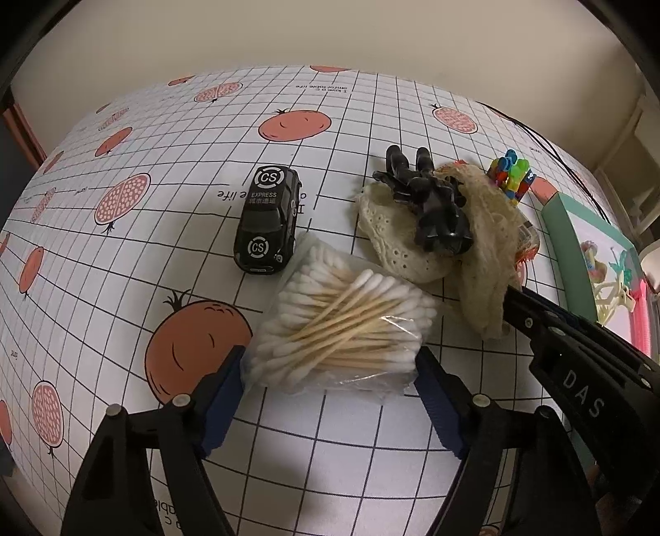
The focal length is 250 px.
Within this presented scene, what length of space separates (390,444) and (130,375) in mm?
151

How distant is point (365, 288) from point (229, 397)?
0.229 ft

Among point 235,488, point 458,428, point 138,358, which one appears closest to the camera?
point 458,428

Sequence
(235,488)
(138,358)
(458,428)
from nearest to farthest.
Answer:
(458,428), (235,488), (138,358)

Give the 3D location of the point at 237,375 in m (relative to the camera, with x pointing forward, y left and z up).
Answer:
(0.093, 0.037, -0.037)

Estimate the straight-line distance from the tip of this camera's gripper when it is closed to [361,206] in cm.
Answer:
8.5

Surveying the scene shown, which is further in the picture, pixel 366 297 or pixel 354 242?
pixel 354 242

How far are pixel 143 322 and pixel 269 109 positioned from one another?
239mm

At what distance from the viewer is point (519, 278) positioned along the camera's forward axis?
0.15m

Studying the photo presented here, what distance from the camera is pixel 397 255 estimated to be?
12.5 centimetres

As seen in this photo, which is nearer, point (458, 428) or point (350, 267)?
point (458, 428)

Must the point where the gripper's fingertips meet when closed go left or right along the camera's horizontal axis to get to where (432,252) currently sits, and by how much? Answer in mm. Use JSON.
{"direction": "right", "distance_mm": 53}

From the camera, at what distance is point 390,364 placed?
0.10 m

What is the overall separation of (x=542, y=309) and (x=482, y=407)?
0.232ft

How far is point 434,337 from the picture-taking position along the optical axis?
0.13 m

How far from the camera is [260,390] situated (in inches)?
4.50

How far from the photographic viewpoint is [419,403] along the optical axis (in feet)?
0.37

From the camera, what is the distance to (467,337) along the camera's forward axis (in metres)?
0.13

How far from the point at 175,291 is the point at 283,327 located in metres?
0.08

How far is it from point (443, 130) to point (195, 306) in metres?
0.28

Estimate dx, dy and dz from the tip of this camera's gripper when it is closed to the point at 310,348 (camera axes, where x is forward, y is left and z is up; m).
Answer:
(-0.035, 0.007, 0.010)

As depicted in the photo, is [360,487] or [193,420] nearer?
[193,420]

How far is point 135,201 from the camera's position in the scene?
16.6cm

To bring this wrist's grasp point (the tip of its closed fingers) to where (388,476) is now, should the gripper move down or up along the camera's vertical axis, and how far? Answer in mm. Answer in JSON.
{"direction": "down", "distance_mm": 61}

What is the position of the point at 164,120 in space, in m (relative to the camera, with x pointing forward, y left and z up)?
(0.227, 0.215, 0.214)

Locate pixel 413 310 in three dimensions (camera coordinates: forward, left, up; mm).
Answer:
(105, -36, -11)

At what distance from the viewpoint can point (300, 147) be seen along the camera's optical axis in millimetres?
190
